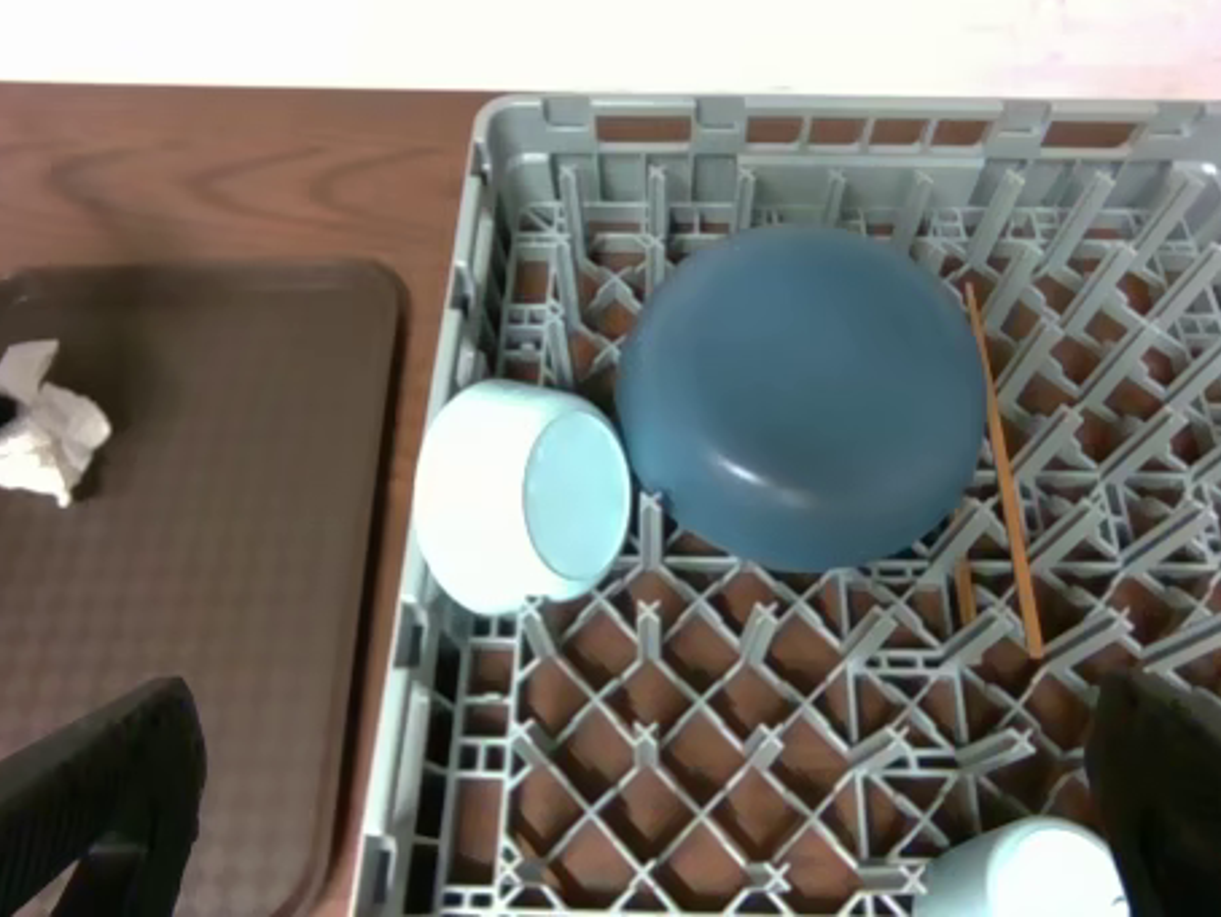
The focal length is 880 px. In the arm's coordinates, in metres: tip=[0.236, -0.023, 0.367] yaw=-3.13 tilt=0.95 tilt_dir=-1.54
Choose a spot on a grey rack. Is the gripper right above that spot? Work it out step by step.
Grey rack: at (716, 740)
Spot straight below the gripper: (665, 889)
Error right in the picture ≈ 0.027 m
Error up in the picture ≈ 0.068 m
Picture right, in the arm's axes = (cos(yaw), sin(yaw)) = (cos(-3.13), sin(-3.13)) = (-1.000, -0.012)
Picture up, in the arm's axes = (-sin(yaw), cos(yaw)) = (0.012, -1.000)
Move = error right × picture right + error up × picture up = 0.027 × (-1.000, -0.012) + 0.068 × (0.012, -1.000) = (-0.026, -0.068) m
New position = tip + move = (0.236, -0.023) + (-0.026, -0.068) = (0.210, -0.091) m
Distance to move = √((-0.026)² + (-0.068)²) = 0.073 m
Lined up (within 0.02 m)? 0.073 ≥ 0.02, so no
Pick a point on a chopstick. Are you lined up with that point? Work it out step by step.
Chopstick: at (1026, 584)
Spot straight below the gripper: (665, 889)
Error right in the picture ≈ 0.193 m
Error up in the picture ≈ 0.144 m
Picture right, in the arm's axes = (cos(yaw), sin(yaw)) = (cos(-3.13), sin(-3.13)) = (-1.000, -0.012)
Picture up, in the arm's axes = (-sin(yaw), cos(yaw)) = (0.012, -1.000)
Move = error right × picture right + error up × picture up = 0.193 × (-1.000, -0.012) + 0.144 × (0.012, -1.000) = (-0.191, -0.146) m
New position = tip + move = (0.236, -0.023) + (-0.191, -0.146) = (0.045, -0.169) m
Distance to move = √((-0.191)² + (-0.146)²) = 0.240 m
Lined up (within 0.02 m)? 0.240 ≥ 0.02, so no
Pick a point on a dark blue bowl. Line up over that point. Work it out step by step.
Dark blue bowl: at (800, 375)
Spot straight below the gripper: (665, 889)
Error right in the picture ≈ 0.069 m
Error up in the picture ≈ 0.222 m
Picture right, in the arm's axes = (cos(yaw), sin(yaw)) = (cos(-3.13), sin(-3.13)) = (-1.000, -0.012)
Picture up, in the arm's axes = (-sin(yaw), cos(yaw)) = (0.012, -1.000)
Move = error right × picture right + error up × picture up = 0.069 × (-1.000, -0.012) + 0.222 × (0.012, -1.000) = (-0.066, -0.223) m
New position = tip + move = (0.236, -0.023) + (-0.066, -0.223) = (0.170, -0.246) m
Distance to move = √((-0.066)² + (-0.223)²) = 0.233 m
Lined up already (within 0.02 m)? 0.233 ≥ 0.02, so no
